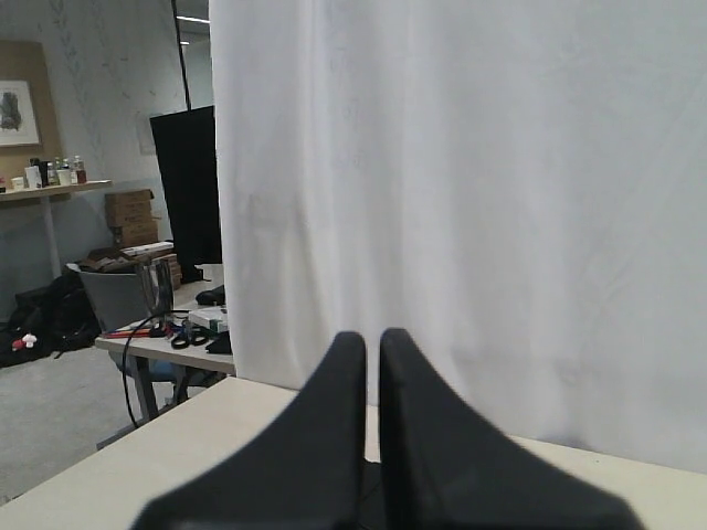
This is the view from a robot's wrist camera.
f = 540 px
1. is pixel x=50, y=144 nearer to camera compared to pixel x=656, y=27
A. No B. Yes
A. No
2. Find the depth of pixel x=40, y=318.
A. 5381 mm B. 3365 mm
B. 3365 mm
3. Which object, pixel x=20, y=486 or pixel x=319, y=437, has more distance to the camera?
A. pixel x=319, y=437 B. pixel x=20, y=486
B. pixel x=20, y=486
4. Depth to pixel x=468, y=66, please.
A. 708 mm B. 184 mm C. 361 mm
A. 708 mm
